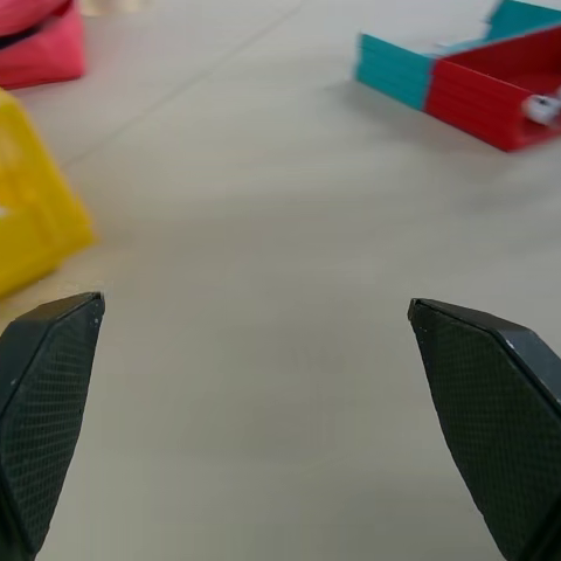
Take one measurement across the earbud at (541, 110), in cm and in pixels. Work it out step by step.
True span ≈ 1.8 cm
Endpoints: (537, 122), (546, 96)
Span in pixels = √((546 − 537)² + (122 − 96)²) = 28 px
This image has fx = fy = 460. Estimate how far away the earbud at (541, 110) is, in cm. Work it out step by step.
Distance from the camera = focal length × true span ÷ span in pixels = 460 × 1.8 ÷ 28 = 29.6 cm
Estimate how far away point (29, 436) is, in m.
0.064
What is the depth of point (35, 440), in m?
0.066
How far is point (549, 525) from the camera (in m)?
0.061
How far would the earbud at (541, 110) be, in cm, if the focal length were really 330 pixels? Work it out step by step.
Distance from the camera = focal length × true span ÷ span in pixels = 330 × 1.8 ÷ 28 = 21.2 cm
